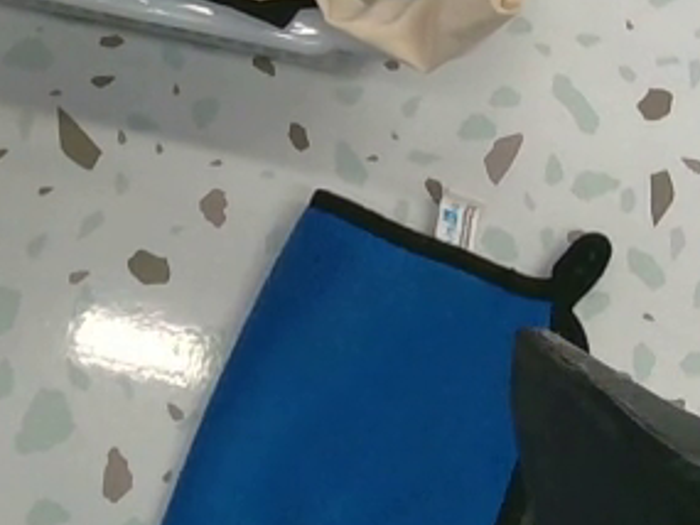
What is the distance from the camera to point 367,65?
44.2 cm

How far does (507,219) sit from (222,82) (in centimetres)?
14.3

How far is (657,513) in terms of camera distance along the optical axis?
9.7 cm

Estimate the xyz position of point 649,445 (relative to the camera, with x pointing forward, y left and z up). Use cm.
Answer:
(10.0, -3.0, -1.8)

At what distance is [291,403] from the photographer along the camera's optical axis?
0.390 meters

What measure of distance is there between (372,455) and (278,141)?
0.142 m

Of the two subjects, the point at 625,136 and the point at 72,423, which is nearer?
the point at 72,423

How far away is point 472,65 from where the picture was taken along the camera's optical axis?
0.449 meters

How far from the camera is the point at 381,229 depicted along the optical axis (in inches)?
15.40

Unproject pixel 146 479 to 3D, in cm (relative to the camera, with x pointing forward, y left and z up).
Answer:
(38.9, 8.3, -8.7)

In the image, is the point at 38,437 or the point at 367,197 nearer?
the point at 38,437

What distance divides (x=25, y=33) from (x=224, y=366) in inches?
7.12

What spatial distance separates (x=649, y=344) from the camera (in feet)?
1.405

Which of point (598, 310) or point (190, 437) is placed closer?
point (190, 437)

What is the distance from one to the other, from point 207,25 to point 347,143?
0.119 m

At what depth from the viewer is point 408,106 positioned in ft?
1.444

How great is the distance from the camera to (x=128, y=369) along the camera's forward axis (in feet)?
1.307

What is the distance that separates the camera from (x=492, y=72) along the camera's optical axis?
449mm

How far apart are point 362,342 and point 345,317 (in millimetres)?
13

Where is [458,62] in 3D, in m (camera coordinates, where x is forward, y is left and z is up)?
(0.448, -0.050, 0.094)

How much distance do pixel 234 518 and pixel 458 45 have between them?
7.90 inches
